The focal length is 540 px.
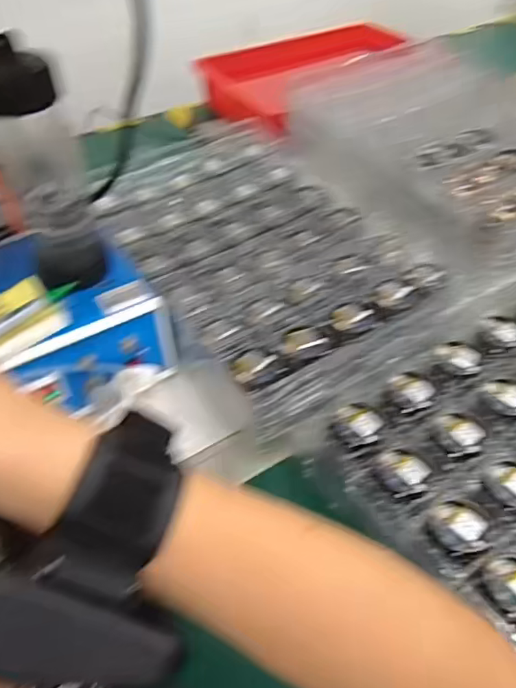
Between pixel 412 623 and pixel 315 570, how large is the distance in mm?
43

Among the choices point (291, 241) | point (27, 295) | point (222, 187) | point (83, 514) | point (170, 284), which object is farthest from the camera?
point (222, 187)

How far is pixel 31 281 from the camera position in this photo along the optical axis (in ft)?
1.610

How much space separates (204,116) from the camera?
1.059 m

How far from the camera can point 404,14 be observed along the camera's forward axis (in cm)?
176.5

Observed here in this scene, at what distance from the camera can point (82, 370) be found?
1.612 feet

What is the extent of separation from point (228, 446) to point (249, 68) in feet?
2.702

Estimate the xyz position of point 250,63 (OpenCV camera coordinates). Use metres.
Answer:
(-0.014, -0.541, 1.047)

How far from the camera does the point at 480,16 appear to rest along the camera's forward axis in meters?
1.608

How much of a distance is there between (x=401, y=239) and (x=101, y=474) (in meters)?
0.530

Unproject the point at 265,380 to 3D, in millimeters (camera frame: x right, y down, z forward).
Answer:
(7, 33, 481)

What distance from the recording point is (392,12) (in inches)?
70.44

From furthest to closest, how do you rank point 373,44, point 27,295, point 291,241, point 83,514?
point 373,44
point 291,241
point 27,295
point 83,514

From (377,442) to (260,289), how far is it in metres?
0.211

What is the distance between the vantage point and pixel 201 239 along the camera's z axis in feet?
2.123

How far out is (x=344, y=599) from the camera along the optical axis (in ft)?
0.664

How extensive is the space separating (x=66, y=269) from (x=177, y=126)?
0.661 metres

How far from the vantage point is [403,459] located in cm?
45.2

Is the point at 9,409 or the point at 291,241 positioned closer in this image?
the point at 9,409

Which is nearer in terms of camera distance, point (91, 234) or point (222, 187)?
point (91, 234)

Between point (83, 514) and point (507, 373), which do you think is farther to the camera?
point (507, 373)

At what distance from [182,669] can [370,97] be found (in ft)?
2.442

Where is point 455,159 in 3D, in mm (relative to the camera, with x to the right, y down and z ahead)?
(257, -240, 704)
